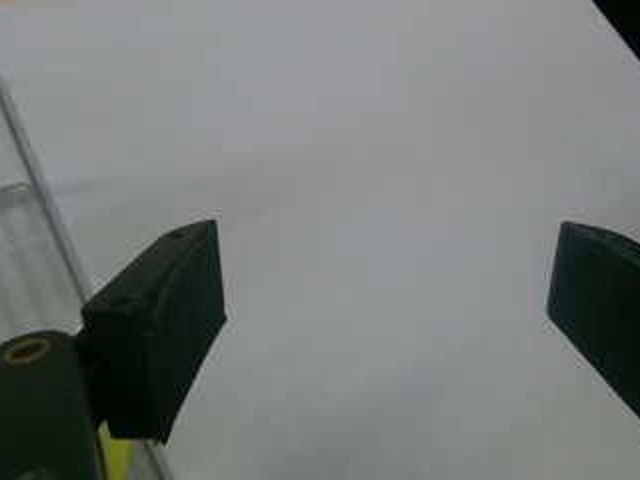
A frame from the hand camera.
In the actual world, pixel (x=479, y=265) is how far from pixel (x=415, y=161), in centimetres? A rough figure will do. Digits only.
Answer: 8
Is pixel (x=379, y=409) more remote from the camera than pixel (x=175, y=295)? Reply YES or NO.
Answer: YES.
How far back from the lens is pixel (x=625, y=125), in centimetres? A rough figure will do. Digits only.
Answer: 39
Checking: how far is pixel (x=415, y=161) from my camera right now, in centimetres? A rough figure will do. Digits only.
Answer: 29
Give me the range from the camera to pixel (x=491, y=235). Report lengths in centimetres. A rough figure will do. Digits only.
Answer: 29
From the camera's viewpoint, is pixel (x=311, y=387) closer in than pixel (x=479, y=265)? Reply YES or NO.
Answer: YES.
